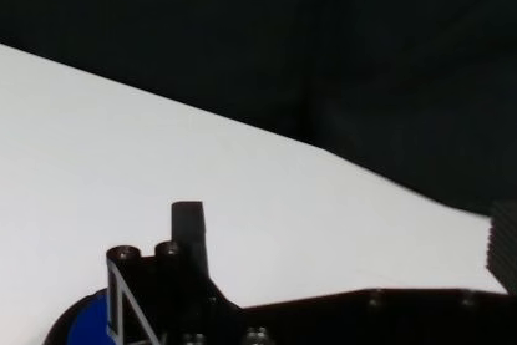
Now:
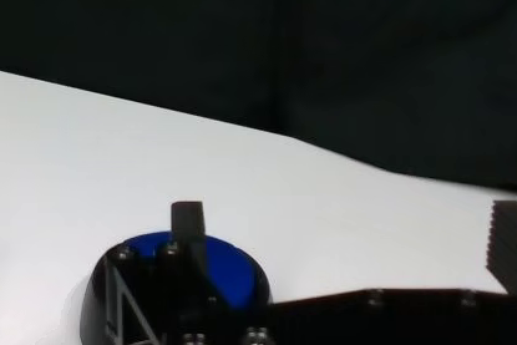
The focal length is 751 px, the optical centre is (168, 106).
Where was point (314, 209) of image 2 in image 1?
[349, 250]
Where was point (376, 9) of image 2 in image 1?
[449, 2]
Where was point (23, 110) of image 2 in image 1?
[2, 88]
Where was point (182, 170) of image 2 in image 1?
[187, 181]
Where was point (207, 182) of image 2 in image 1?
[216, 201]
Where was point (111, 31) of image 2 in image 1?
[116, 3]
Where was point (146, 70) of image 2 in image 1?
[154, 53]
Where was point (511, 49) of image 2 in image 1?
out of view
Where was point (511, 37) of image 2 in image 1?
out of view
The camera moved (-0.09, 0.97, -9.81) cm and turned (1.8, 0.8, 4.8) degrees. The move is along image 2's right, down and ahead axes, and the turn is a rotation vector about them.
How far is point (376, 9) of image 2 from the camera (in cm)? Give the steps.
In image 1: (449, 2)
Lens distortion: small
With the camera's turn undone = (449, 2) rotated by (-1.8, -0.8, -4.8) degrees = (427, 4)
Shift in x = 427 - 376 = 51 px
Pixels from centre = 427 - 168 = 259 px
Depth = (focal length × move right - pixels from centre × move ahead) / shift = (751 × (-0.09) - 259 × (-9.81)) / 51 = (-67.59 - (-2540.79)) / 51 = 2473.2 / 51 = 48.5 cm
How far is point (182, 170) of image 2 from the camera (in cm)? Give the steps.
In image 1: (187, 181)
Lens distortion: small
With the camera's turn undone = (187, 181) rotated by (-1.8, -0.8, -4.8) degrees = (184, 203)
Shift in y = 203 - 170 = 33 px
Pixels from centre = 203 - 106 = 97 px
Depth = (focal length × move down - pixels from centre × move ahead) / shift = (751 × 0.97 - 97 × (-9.81)) / 33 = (728.47 - (-951.57)) / 33 = 1680.04 / 33 = 50.9 cm
